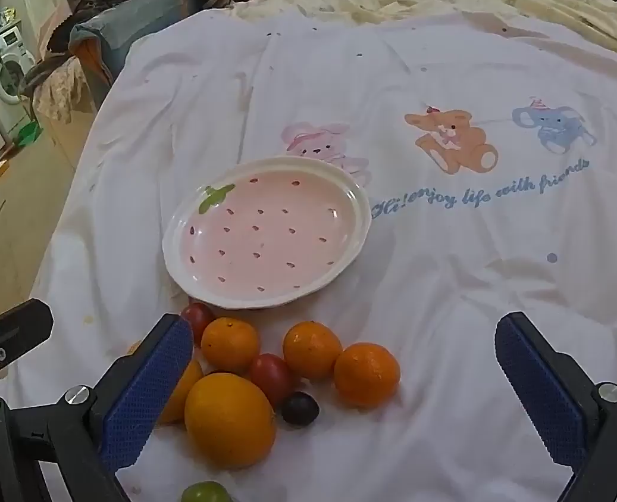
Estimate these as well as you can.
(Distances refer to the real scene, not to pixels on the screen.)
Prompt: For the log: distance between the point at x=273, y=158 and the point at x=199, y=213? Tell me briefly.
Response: They're about 4.1 inches apart.

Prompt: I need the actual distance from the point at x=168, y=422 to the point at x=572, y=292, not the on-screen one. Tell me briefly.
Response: Approximately 13.2 inches.

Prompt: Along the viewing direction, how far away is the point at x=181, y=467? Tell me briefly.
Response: Around 8.3 inches.

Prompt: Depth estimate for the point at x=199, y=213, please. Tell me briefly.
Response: Roughly 14.9 inches from the viewpoint.

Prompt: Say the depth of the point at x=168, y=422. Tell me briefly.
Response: I'd say 9.2 inches.

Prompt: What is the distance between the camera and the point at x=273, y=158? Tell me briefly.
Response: 16.0 inches or so.

